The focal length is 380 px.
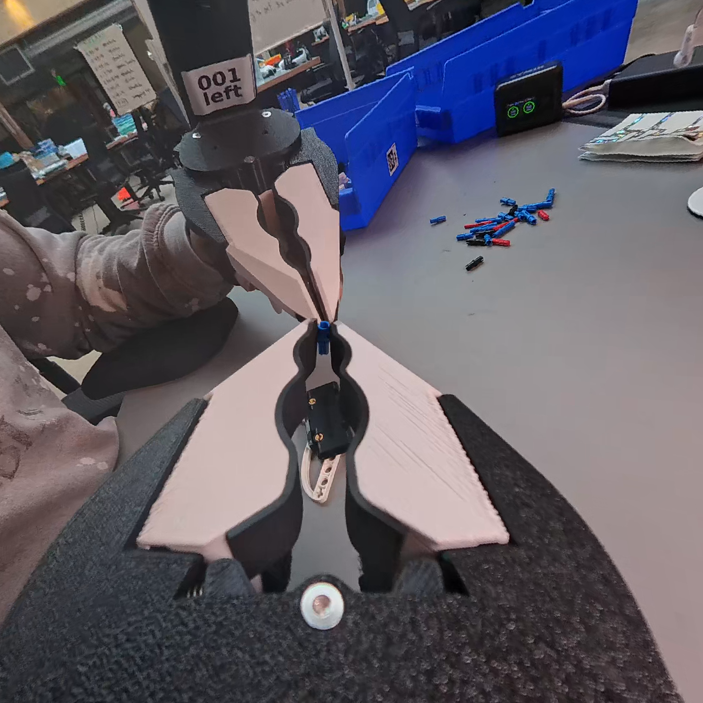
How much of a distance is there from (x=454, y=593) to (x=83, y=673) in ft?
0.17

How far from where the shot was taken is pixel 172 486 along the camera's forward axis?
0.07 metres

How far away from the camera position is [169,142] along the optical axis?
3.93 metres

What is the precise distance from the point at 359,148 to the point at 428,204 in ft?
0.33

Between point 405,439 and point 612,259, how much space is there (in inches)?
10.80

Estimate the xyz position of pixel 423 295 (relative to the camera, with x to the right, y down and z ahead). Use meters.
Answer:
(0.059, -0.047, 0.324)

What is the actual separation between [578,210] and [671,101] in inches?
9.25

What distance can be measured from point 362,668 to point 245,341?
34.2 cm

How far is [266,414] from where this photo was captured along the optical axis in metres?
0.09

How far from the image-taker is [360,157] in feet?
1.40

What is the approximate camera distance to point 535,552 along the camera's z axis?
0.208 feet

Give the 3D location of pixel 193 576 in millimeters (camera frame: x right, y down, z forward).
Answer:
(-25, 35, 57)

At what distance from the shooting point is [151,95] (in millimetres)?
1996

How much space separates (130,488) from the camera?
0.07 m

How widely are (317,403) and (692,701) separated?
197 millimetres

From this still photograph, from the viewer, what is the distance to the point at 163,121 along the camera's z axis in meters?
3.95

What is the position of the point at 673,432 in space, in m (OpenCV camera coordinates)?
(0.145, 0.037, 0.183)

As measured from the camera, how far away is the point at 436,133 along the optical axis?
600 millimetres
